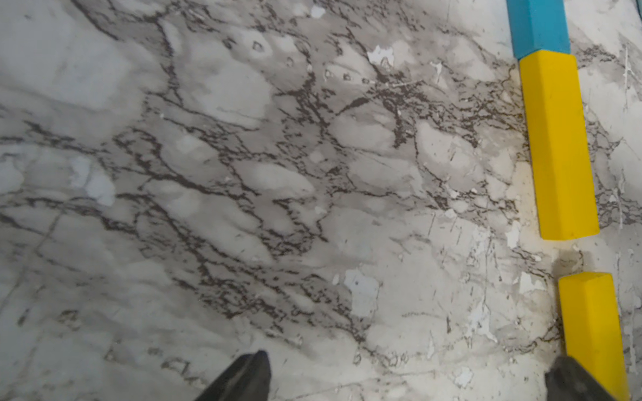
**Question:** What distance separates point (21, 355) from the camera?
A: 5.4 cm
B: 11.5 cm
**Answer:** B

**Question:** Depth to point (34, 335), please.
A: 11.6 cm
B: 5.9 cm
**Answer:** A

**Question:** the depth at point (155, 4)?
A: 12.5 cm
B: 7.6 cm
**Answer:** A

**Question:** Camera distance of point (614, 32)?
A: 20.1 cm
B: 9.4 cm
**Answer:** A

